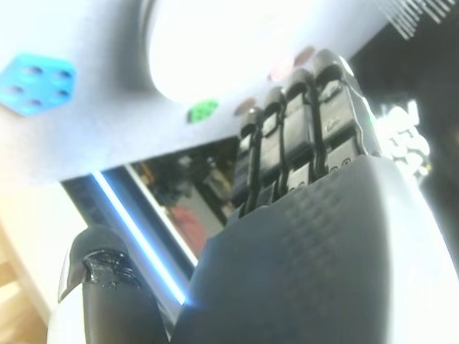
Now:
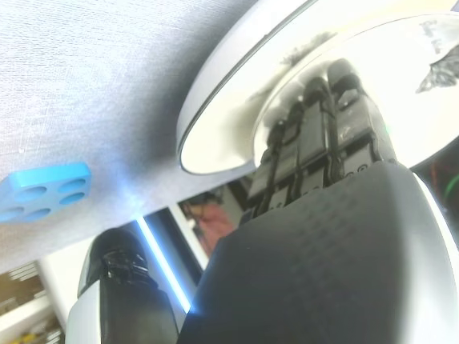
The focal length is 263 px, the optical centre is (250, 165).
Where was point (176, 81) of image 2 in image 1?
out of view
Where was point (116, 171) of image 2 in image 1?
[90, 83]
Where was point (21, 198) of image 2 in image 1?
[24, 78]
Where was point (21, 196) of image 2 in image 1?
[25, 75]
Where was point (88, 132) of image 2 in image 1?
[76, 27]
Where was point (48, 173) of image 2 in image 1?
[45, 59]
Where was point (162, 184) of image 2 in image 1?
[124, 119]
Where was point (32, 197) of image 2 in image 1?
[31, 78]
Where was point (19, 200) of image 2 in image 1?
[23, 78]
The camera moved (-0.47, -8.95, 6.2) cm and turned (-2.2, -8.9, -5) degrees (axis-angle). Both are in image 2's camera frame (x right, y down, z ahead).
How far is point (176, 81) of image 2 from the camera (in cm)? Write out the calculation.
In image 1: out of view, so can't triangulate
Estimated depth: about 11.8 cm
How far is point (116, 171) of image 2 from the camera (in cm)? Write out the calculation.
In image 1: (90, 83)
Lens distortion: small
Corrected for the turn = (90, 83) rotated by (2.2, 8.9, 5) degrees = (147, 67)
Parallax in y = 67 - 171 = -104 px
Pixels from centre = 67 - 165 = -98 px
Depth = (focal length * move down - pixels from centre * move ahead) / parallax = (263 * (-8.95) - (-98) * 6.2) / (-104) = (-2353.85 - (-607.6)) / (-104) = -1746.25 / (-104) = 16.8 cm
